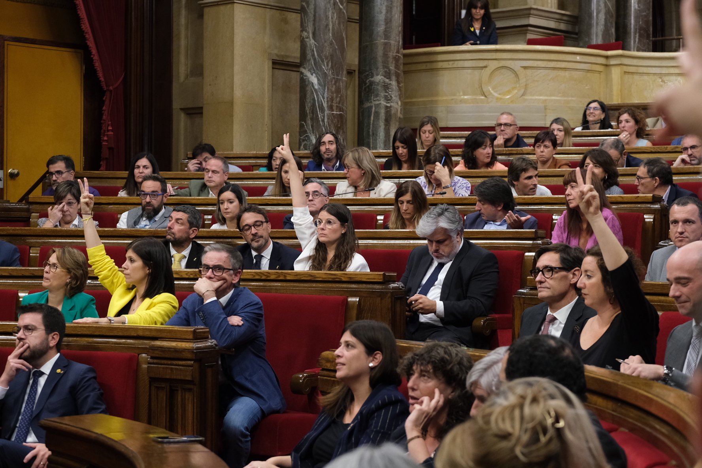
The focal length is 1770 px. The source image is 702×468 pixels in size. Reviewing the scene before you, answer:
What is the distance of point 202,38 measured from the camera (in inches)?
734

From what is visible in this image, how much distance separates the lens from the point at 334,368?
5.38 m

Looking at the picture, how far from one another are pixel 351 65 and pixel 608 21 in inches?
137

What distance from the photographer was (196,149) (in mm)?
14437

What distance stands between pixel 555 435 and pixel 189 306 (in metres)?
4.30

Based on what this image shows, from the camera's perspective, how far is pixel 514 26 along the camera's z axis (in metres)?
22.0

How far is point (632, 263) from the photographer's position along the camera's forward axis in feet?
15.5

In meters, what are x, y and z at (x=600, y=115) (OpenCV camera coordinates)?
(2.19, -1.04, 15.53)

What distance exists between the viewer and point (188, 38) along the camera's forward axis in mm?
18953

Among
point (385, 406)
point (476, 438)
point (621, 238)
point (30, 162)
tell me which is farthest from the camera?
point (30, 162)

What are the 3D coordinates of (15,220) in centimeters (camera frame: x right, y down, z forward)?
(-213, -8, 1123)

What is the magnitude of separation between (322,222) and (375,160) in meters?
3.70

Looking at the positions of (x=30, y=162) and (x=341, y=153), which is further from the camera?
(x=30, y=162)

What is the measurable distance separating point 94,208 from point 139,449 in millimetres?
7399

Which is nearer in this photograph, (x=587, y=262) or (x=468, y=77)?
(x=587, y=262)

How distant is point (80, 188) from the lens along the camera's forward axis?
405 inches

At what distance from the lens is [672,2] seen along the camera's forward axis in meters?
28.8

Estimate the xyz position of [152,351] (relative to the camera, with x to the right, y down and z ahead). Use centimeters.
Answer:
(-61, 36, 543)

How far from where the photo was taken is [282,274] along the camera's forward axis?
22.3 ft

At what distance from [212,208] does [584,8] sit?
11.7 meters

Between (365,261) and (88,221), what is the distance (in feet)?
4.68

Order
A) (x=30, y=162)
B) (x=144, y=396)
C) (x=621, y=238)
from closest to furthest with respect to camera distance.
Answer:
(x=144, y=396), (x=621, y=238), (x=30, y=162)

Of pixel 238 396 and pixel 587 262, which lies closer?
pixel 587 262
